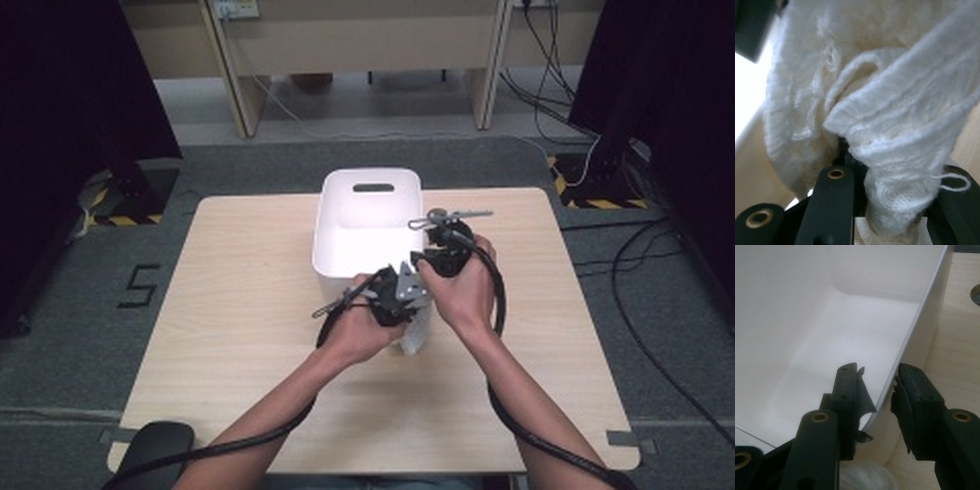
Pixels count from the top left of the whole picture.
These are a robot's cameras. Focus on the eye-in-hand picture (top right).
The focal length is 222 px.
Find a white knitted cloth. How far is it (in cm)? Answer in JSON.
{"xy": [891, 102], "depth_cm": 5.9}
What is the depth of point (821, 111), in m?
0.073
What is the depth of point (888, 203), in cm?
6.9
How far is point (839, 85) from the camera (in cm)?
6.5
